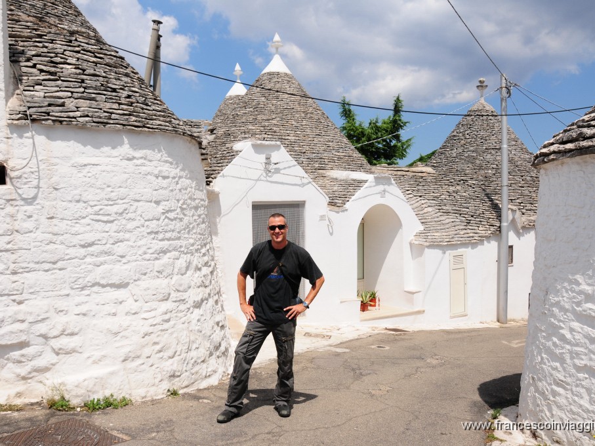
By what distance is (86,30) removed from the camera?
6795 millimetres

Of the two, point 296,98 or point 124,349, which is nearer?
point 124,349

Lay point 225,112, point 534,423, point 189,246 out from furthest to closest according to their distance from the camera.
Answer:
point 225,112 > point 189,246 > point 534,423

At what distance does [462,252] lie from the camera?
47.9 feet

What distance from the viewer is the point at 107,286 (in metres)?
5.59

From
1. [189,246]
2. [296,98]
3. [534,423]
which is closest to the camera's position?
[534,423]

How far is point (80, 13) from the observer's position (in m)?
7.68

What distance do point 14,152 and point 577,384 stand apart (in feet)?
18.0

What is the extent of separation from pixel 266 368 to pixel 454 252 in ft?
27.9

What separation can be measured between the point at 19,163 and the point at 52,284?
125cm

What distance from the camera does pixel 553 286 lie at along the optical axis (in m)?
4.71

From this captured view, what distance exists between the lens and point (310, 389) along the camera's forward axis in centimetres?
625

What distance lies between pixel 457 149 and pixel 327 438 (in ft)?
56.2

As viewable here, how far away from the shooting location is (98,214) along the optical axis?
5.58 meters

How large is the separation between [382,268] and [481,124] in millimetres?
8451

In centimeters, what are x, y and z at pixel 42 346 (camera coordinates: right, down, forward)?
(-254, 123, 527)

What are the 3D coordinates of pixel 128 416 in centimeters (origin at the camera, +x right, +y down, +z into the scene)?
(-163, 187, 512)

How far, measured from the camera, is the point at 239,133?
46.8 ft

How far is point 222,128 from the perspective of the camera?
49.0 feet

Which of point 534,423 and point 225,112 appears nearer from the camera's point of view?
point 534,423

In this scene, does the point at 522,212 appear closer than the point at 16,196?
No

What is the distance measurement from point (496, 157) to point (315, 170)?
7916 millimetres

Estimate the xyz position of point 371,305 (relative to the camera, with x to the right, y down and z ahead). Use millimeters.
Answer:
(1959, 2195, 14129)
